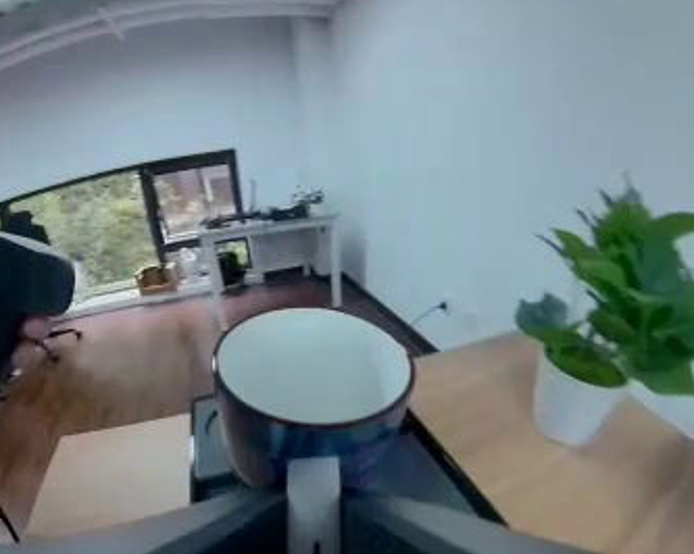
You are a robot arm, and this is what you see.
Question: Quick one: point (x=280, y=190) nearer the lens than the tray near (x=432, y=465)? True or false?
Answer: false

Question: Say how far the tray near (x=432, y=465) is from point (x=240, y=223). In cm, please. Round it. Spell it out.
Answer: two hundred sixteen centimetres

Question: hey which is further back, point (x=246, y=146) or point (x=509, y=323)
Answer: point (x=246, y=146)

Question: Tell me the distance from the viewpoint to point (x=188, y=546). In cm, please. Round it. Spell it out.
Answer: five centimetres

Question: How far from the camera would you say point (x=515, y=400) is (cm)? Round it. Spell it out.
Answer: thirty-seven centimetres

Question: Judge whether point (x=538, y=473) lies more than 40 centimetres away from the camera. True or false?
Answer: false

